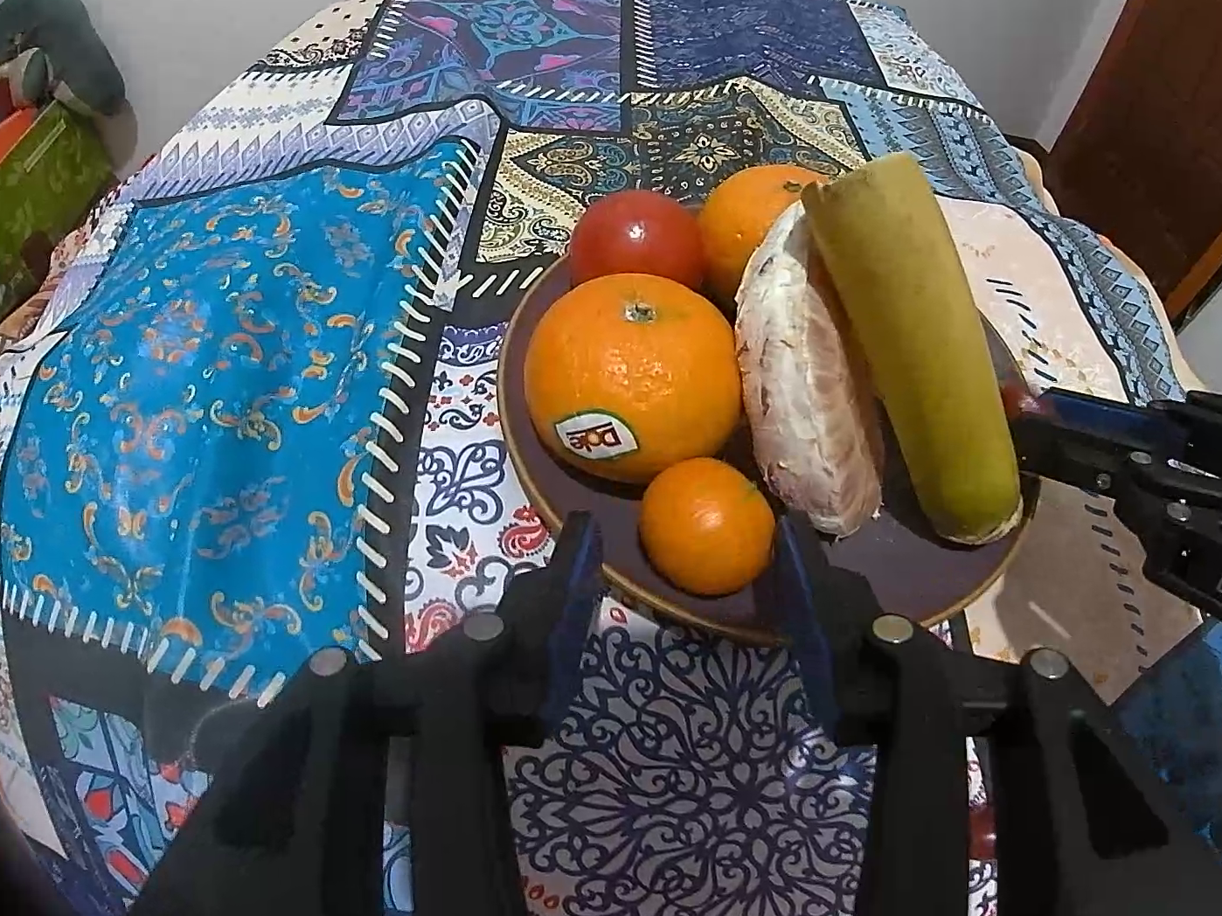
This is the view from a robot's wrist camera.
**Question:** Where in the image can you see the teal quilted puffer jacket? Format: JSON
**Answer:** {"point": null}

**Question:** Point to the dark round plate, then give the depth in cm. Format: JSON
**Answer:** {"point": [909, 570], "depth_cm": 14.0}

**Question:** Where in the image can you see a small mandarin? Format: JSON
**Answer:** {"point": [705, 526]}

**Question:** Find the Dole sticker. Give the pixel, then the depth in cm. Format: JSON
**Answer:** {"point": [597, 437], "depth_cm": 12.5}

